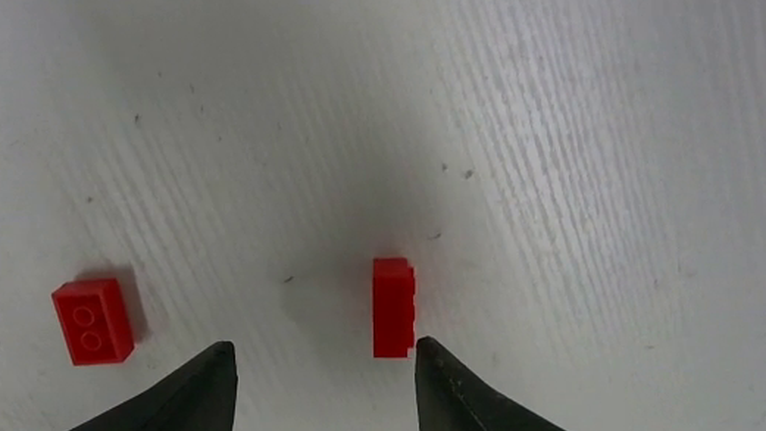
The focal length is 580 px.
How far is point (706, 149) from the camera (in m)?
0.149
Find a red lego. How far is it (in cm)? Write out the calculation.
Position in the image: (88, 305)
Opposite edges: (83, 282), (105, 362)
Size in pixels = √((105 - 83)² + (362 - 282)²) = 83 px
True size ≈ 2.5 cm
Distance = focal length · true size / size in pixels = 580 · 2.5 / 83 = 17.5 cm
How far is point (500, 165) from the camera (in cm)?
15.4
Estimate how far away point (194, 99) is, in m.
0.153
